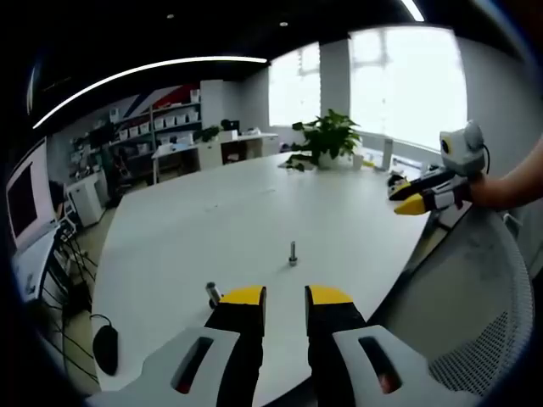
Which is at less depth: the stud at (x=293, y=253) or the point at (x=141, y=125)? the stud at (x=293, y=253)
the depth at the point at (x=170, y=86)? 3.5 meters
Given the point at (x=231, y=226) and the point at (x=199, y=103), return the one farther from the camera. the point at (x=199, y=103)
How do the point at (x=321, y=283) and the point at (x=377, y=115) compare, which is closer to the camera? the point at (x=321, y=283)
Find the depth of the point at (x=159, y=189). 0.8 meters
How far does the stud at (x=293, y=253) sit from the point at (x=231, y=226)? 0.2 meters
